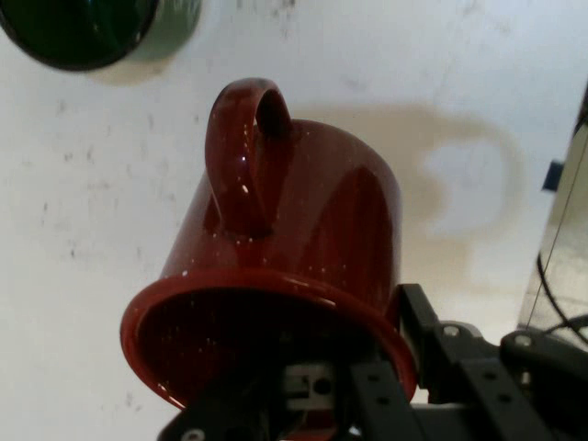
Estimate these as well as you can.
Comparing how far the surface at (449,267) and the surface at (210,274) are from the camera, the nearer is the surface at (210,274).
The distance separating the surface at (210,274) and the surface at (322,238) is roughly 3.1 centimeters.
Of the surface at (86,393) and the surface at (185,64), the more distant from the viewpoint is the surface at (86,393).
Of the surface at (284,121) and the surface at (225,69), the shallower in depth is the surface at (284,121).
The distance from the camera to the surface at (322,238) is 14.3 centimeters.
